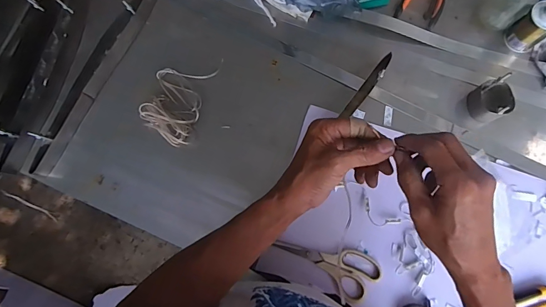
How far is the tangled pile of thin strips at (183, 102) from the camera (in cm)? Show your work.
Edges: (218, 67), (186, 145)
Actual size ≈ 15.9 cm
Size in the image = √((218 − 186)² + (145 − 67)²) = 84 px
Focal length ≈ 350 px
Distance = focal length × actual size / size in the image = 350 × 15.9 / 84 = 66.2 cm
